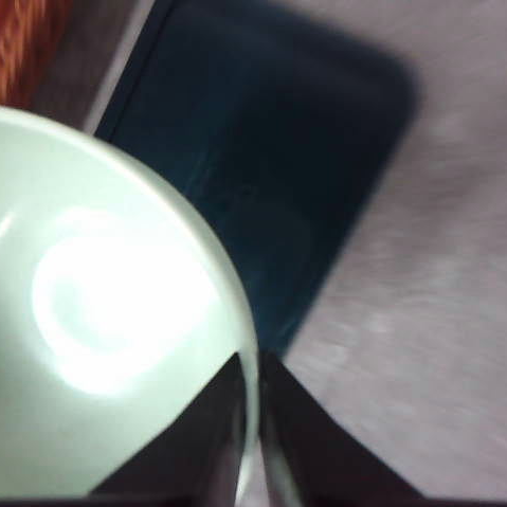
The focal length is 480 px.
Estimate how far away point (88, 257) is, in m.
0.16
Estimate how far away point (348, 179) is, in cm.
26.2
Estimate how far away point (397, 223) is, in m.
0.26
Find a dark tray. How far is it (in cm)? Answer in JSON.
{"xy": [271, 116], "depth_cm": 26.8}
